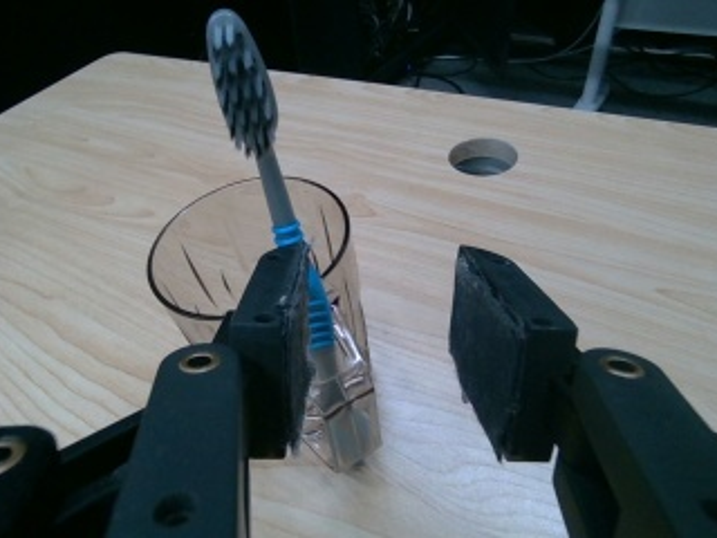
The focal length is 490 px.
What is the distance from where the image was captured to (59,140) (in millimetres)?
485

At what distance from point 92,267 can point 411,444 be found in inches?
10.06

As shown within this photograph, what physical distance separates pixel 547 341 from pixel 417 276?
0.719 feet

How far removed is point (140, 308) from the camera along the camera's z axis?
304 mm

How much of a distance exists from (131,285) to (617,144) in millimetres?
355

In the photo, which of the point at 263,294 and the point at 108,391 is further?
the point at 108,391

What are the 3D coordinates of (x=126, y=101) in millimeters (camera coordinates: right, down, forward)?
(-257, -185, 528)

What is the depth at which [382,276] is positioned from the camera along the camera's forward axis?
0.297 meters

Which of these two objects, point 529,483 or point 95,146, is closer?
point 529,483

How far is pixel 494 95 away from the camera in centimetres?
170.7

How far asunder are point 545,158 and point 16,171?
0.474 metres

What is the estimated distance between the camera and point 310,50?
1.498 meters

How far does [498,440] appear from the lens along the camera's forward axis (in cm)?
8.2

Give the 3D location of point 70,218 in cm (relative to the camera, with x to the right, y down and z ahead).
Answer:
(-23.3, -4.1, 38.5)

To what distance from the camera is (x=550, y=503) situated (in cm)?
19.8

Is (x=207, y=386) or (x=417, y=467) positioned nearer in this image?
(x=207, y=386)

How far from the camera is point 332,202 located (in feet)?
0.630

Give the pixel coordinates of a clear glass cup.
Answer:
(216,263)
